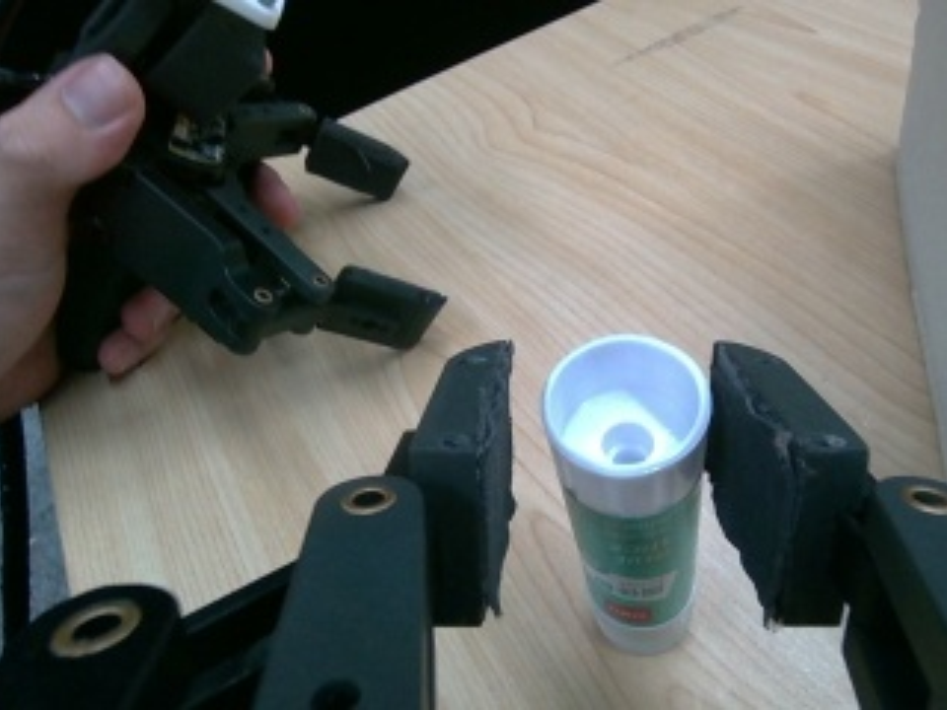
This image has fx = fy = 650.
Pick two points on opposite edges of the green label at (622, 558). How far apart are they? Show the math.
True size ≈ 1.9 cm
Edges: (583, 560), (693, 555)
Apparent size = √((693 − 583)² + (560 − 555)²) = 110 px
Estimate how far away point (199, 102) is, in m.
0.18
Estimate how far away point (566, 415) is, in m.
0.10
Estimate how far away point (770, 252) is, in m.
0.24
